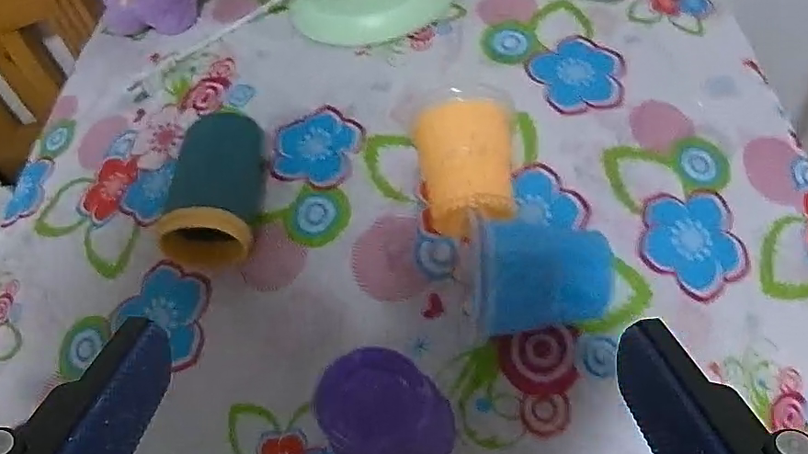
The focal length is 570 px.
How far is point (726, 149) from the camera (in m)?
0.382
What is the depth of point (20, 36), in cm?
66.5
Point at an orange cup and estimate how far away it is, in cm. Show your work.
Position in the image: (467, 167)
Edge pixels: (461, 98), (466, 240)
Size in the image = √((466 − 461)² + (240 − 98)²) = 142 px
Actual size ≈ 8.9 cm
Depth = focal length × actual size ÷ size in the image = 570 × 8.9 ÷ 142 = 35.7 cm
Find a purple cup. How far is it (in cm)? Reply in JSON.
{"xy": [386, 415], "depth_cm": 23.7}
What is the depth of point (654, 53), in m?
0.455
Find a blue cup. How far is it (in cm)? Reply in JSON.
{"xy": [540, 278], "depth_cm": 28.4}
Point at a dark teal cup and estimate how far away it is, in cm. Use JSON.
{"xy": [214, 192], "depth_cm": 36.7}
